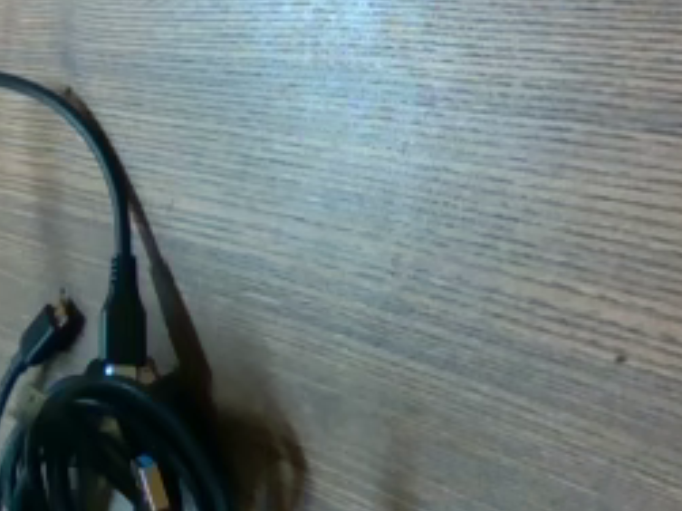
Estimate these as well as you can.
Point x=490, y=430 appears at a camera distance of 0.234 m.
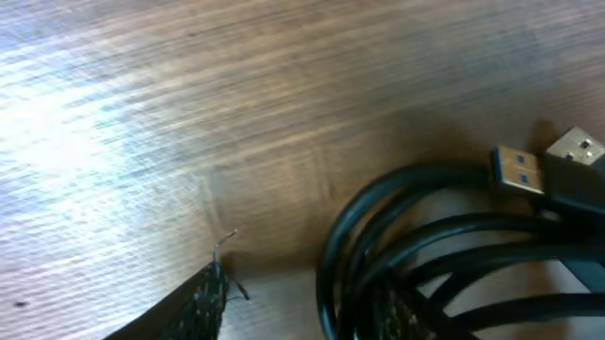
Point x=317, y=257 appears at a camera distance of 0.102 m.
